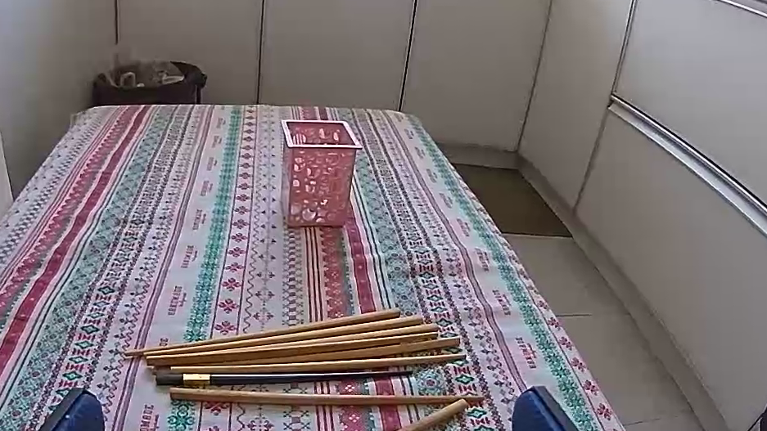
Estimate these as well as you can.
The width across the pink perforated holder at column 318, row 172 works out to 71 millimetres.
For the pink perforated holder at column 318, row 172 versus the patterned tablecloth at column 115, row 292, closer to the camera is the patterned tablecloth.
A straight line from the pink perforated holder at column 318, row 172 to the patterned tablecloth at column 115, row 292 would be 238 millimetres long.
